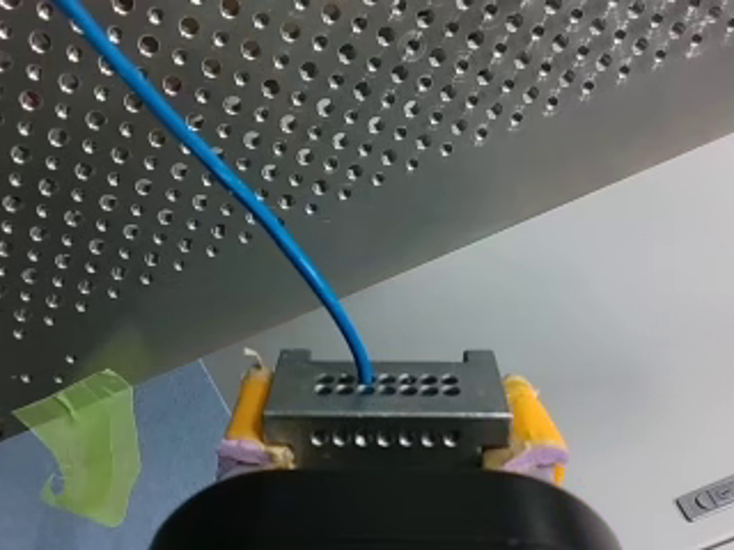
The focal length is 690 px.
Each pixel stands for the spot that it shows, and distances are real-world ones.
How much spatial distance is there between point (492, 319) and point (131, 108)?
51.9 cm

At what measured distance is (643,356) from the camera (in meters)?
0.781

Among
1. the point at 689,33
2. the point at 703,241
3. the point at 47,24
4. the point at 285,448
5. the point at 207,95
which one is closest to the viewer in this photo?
the point at 285,448

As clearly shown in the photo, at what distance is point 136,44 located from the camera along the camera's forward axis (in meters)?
0.313

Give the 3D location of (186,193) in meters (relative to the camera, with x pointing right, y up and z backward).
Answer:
(-0.093, 0.042, -0.361)

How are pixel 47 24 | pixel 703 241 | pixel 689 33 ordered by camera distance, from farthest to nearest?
1. pixel 703 241
2. pixel 689 33
3. pixel 47 24

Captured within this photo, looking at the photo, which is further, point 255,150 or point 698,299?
point 698,299

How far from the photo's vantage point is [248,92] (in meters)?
0.335

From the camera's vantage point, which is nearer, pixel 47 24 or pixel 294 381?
pixel 294 381

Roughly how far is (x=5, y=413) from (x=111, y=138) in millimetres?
204

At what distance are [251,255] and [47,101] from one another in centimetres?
12.7

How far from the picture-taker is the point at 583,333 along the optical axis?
2.516ft

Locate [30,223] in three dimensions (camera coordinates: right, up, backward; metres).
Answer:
(-0.170, 0.026, -0.356)

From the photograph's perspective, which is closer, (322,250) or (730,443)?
(322,250)

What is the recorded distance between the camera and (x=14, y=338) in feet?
1.300

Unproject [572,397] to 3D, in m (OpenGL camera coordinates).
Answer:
(0.237, -0.142, -0.791)

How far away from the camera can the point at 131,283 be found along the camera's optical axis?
38.9cm

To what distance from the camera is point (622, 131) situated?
38.8 centimetres

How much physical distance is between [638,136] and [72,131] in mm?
299

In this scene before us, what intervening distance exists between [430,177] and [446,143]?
0.022 metres

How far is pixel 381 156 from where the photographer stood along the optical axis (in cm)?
36.9

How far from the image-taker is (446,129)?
36.7 cm
